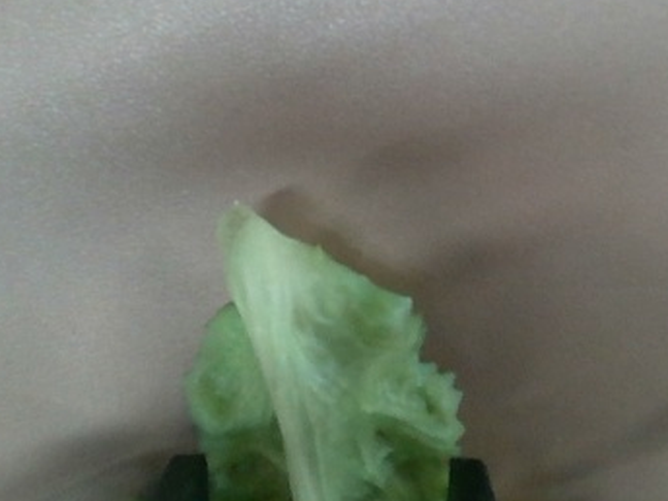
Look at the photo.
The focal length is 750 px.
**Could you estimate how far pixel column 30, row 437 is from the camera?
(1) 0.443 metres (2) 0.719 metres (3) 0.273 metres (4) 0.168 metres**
4

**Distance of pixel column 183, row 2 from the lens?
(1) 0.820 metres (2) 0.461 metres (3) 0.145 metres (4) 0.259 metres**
3

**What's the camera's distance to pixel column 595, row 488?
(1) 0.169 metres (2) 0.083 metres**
1

